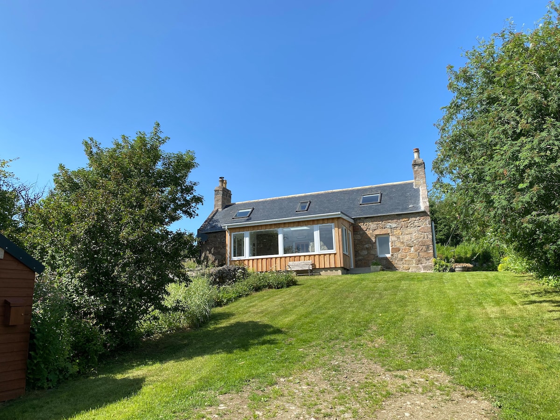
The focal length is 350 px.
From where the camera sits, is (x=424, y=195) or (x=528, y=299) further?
(x=424, y=195)

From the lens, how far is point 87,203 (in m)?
7.20

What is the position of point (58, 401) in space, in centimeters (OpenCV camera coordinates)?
(-310, 267, 484)

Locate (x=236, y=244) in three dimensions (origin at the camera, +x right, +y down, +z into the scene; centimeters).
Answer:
(-248, 198, 1969)

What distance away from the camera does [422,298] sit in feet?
33.3

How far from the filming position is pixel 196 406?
4445 millimetres

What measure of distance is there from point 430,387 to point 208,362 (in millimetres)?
3677

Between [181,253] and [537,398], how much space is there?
6.84 metres

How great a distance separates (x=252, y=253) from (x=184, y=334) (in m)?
10.7

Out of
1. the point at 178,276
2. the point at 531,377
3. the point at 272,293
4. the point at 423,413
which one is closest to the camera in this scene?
the point at 423,413

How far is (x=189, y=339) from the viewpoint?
8.12 m

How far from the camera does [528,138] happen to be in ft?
21.4

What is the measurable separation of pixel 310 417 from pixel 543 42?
29.1 ft

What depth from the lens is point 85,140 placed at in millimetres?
13867

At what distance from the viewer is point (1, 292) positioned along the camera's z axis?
5066mm

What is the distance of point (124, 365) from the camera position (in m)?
6.48

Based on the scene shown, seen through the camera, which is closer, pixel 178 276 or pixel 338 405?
pixel 338 405

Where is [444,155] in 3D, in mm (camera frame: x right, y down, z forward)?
(5180, -1732, 10938)

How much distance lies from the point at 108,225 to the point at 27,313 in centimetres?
227

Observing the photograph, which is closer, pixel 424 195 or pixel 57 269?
pixel 57 269

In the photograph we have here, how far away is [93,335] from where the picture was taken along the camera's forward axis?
6.49 metres

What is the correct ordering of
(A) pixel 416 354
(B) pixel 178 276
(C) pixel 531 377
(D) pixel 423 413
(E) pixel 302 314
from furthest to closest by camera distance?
(E) pixel 302 314 → (B) pixel 178 276 → (A) pixel 416 354 → (C) pixel 531 377 → (D) pixel 423 413

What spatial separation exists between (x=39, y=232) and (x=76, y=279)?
1.25m
